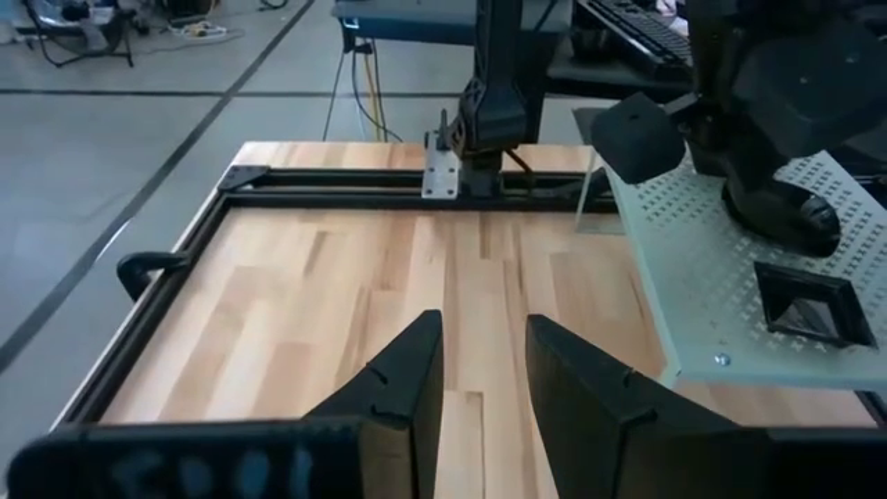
The black square mini plate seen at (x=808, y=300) is on the left or the right of the end effector? Answer in a sentence.
To line up with the black square mini plate, the gripper must shift right.
depth from camera for the black square mini plate
Answer in a sentence.
The photo places the black square mini plate at a depth of 31.5cm.
